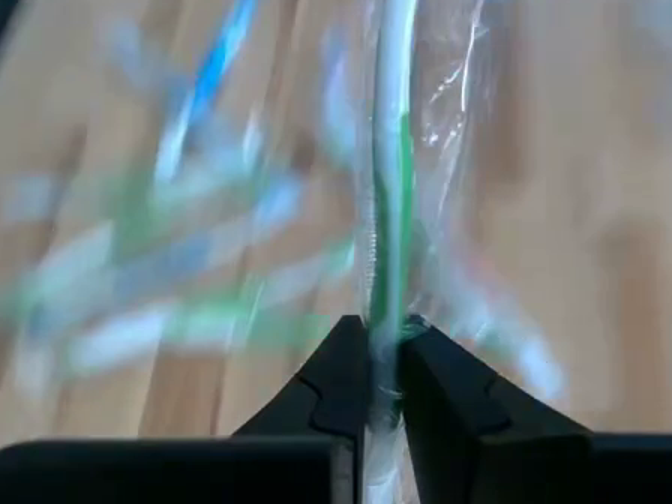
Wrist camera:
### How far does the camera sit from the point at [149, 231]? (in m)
0.309 m

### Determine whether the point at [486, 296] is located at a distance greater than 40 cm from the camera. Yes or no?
no

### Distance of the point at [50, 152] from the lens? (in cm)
34.0 cm

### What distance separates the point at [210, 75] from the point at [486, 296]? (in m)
0.253 m

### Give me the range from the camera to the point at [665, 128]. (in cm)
33.1 cm

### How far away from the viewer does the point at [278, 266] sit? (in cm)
29.9 cm

